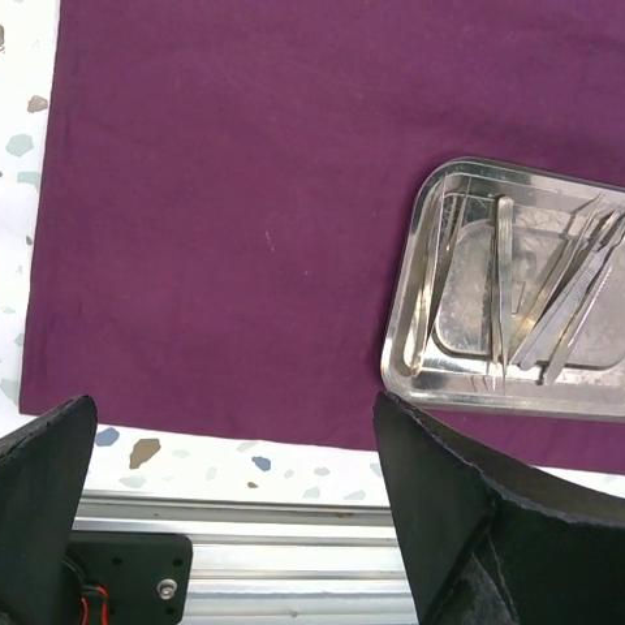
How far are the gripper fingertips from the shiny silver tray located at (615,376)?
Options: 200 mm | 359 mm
359 mm
